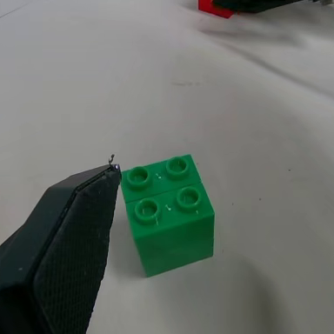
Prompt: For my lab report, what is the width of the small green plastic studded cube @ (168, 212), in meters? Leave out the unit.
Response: 0.031

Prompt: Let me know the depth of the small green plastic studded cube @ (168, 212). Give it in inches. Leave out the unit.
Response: 5.1

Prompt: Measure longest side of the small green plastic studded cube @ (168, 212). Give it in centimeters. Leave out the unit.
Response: 4.7

